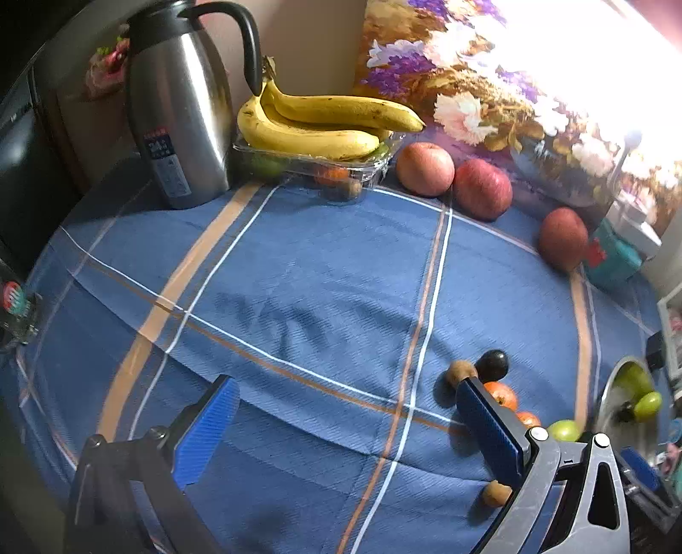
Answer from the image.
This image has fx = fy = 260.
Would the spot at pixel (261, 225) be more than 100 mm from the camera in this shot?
yes
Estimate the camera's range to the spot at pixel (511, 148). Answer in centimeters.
26 cm from the camera.
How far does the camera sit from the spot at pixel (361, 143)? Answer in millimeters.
Looks like 243 mm.
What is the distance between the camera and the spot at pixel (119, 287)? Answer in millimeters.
Depth: 212 mm.
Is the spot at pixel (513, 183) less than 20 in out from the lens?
yes
